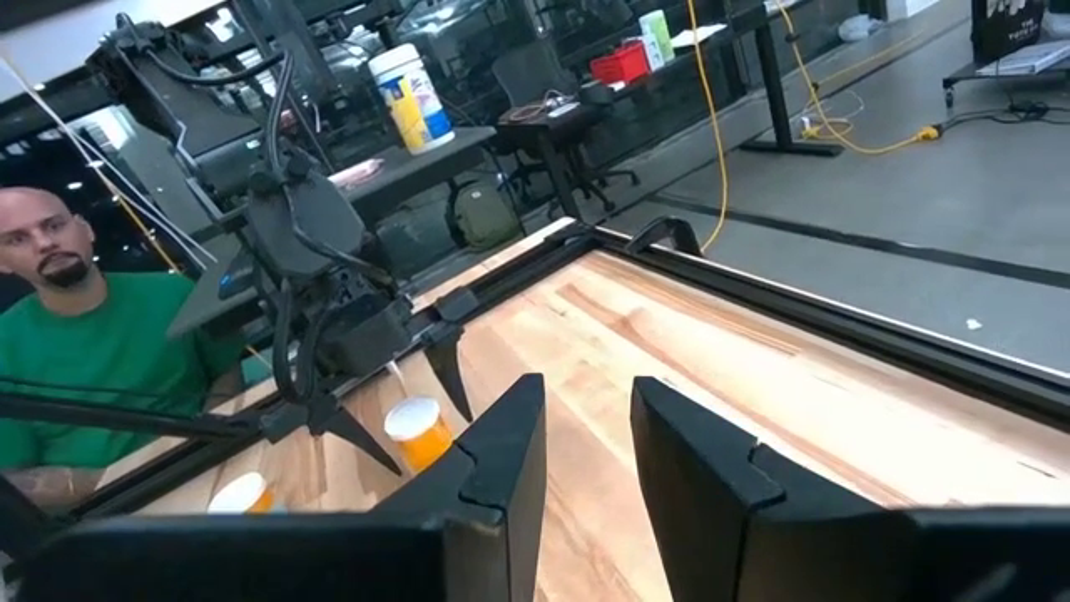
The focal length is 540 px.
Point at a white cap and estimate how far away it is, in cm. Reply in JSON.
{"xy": [410, 420], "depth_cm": 42.4}
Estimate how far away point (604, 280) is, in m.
0.661
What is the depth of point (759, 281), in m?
0.503
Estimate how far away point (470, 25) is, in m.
3.425
